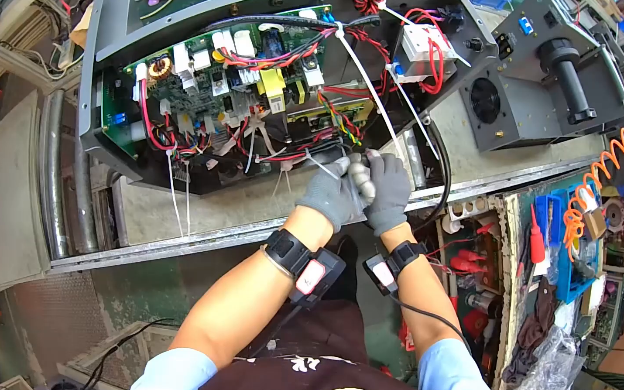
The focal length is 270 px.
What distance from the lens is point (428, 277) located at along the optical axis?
0.384m

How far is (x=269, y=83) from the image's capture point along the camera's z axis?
0.230 m

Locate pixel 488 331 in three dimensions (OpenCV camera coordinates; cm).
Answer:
(83.9, 60.0, 91.8)

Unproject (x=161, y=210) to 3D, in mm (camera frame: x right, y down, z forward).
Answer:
(-338, 32, 538)

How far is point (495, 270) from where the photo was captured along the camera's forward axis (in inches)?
34.08

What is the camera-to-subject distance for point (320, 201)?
1.101ft

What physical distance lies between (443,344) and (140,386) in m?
0.364

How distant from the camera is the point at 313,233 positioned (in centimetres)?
32.0

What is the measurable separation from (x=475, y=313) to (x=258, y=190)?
108.0 centimetres

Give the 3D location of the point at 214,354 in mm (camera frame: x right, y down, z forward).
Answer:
(-101, 170, 237)

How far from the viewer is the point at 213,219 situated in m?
0.554

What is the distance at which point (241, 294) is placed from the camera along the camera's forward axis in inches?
10.81

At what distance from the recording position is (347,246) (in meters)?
1.291

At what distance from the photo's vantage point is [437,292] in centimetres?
36.6

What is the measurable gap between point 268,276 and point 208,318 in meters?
0.084

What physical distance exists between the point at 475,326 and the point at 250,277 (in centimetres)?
112.1

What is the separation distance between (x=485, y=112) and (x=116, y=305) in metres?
1.949

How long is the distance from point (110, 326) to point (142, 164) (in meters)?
1.613
